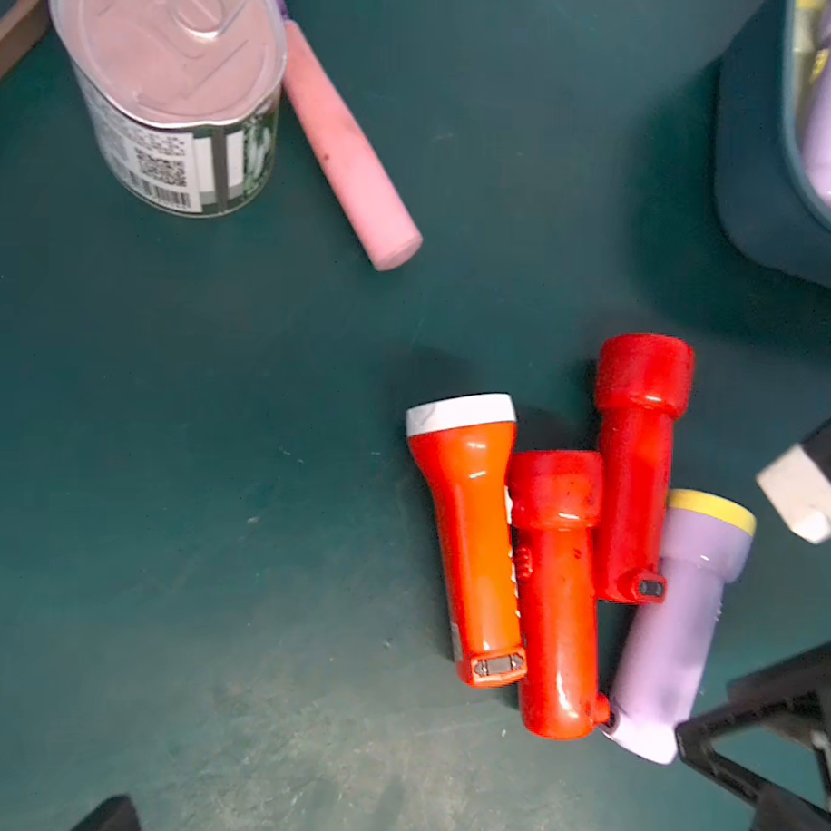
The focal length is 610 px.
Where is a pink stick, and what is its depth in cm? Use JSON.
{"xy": [349, 151], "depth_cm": 26.7}
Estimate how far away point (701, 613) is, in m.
0.29
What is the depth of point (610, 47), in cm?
34.6
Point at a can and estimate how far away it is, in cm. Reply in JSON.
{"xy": [178, 57], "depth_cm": 21.6}
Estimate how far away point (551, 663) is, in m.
0.27
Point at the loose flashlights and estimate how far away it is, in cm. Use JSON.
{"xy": [561, 594], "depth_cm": 26.8}
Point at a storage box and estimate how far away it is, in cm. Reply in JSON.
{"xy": [763, 180], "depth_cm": 31.6}
